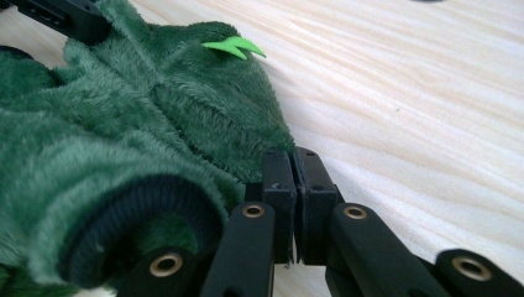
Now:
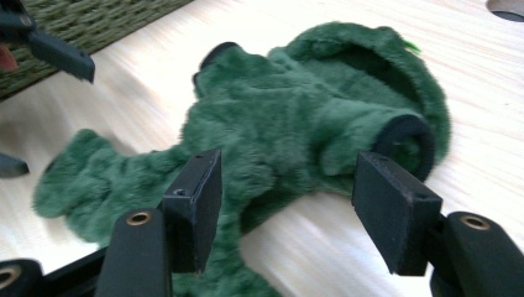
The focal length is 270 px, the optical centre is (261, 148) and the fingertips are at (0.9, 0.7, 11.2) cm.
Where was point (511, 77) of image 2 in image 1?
[406, 73]
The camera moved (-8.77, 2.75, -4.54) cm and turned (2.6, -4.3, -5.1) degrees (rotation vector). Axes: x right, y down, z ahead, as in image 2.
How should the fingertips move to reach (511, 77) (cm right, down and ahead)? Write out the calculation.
Same point in image 1: (406, 73)
Lens distortion: small
Without the rotation = (406, 73) rotated by (-2.6, 4.3, 5.1) degrees = (437, 97)
Disparity in x = 437 − 511 = -74 px
Pixels from centre = 437 − 261 = 176 px
Depth = (focal length × move right − pixels from centre × move ahead) / disparity = (270 × (-8.77) − 176 × (-4.54)) / (-74) = (-2367.9 − (-799.04)) / (-74) = -1568.86 / (-74) = 21.2 cm
Right of the camera ≈ 19.8 cm
Down from the camera ≈ -5.6 cm
Offset = (right, down, depth) − fingertips = (19.8, -5.6, 21.2) − (0.9, 0.7, 11.2) = (18.9, -6.3, 10.0) cm
If I closed now, would that point be between the fingertips? no
